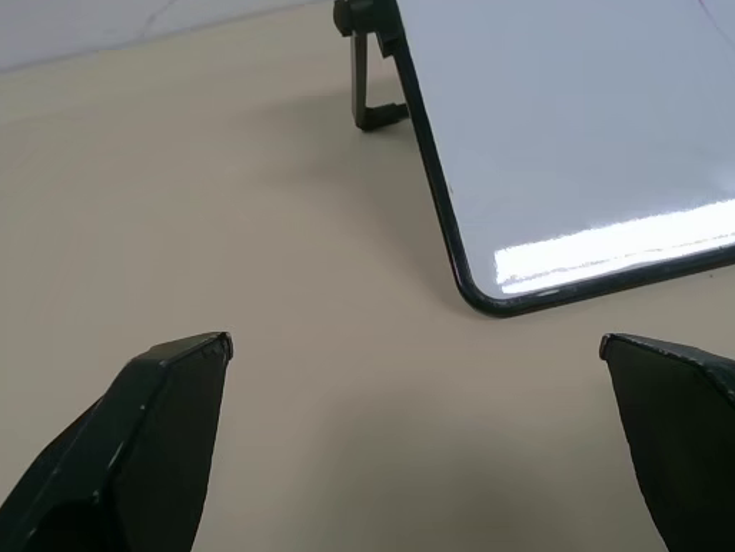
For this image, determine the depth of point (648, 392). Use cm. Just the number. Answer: 8.6
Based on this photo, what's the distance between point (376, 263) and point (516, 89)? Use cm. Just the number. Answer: 7.5
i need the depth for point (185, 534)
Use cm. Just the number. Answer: 7.5
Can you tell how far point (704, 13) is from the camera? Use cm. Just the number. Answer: 19.4
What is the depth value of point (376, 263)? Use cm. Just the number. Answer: 20.0
